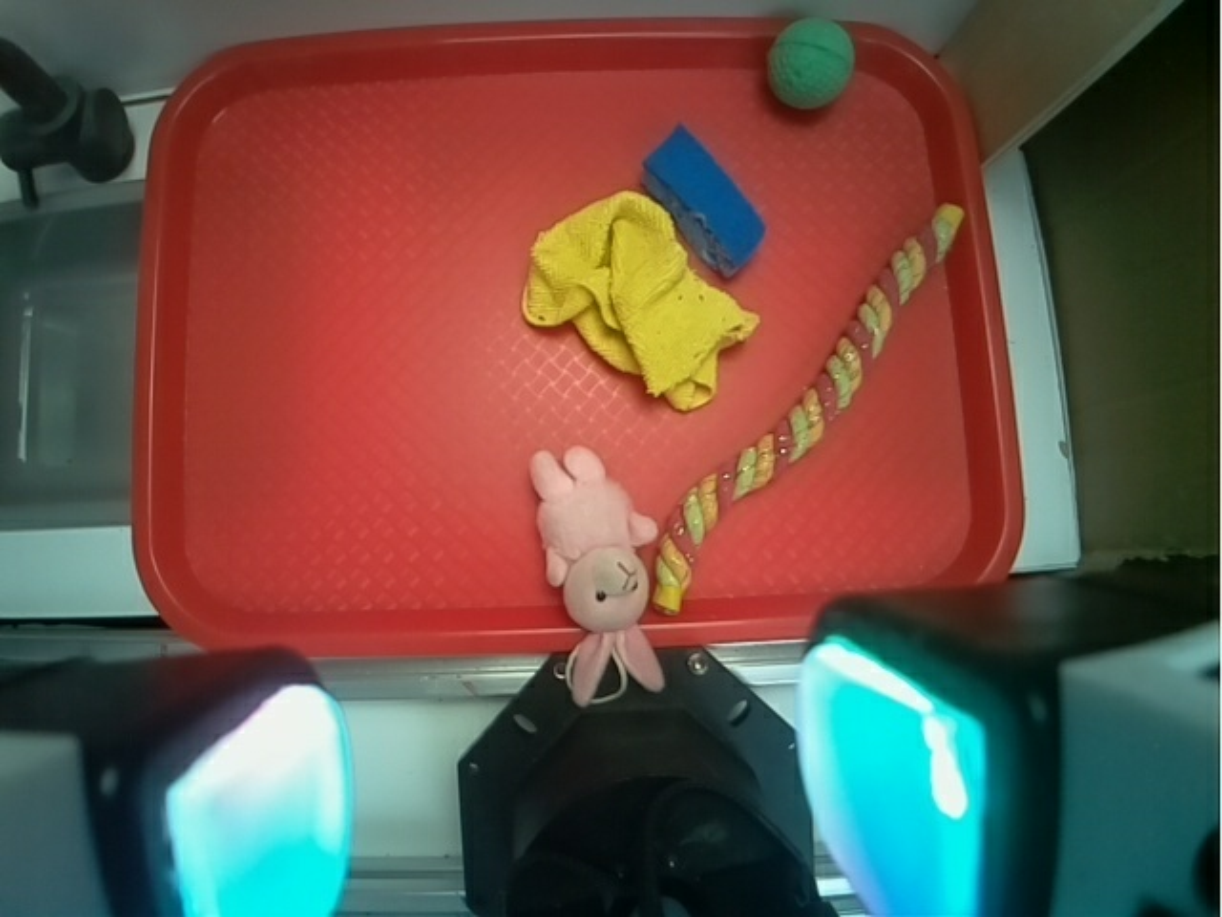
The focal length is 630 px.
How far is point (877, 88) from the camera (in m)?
0.31
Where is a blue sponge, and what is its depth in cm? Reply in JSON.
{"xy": [705, 197], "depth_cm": 28.3}
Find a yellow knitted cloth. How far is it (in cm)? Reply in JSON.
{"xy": [631, 297], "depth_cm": 26.0}
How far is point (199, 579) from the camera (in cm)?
28.6
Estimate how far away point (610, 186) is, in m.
0.30
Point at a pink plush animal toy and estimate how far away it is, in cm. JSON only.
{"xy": [596, 554], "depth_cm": 25.3}
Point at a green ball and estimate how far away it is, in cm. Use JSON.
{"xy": [810, 63], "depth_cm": 27.4}
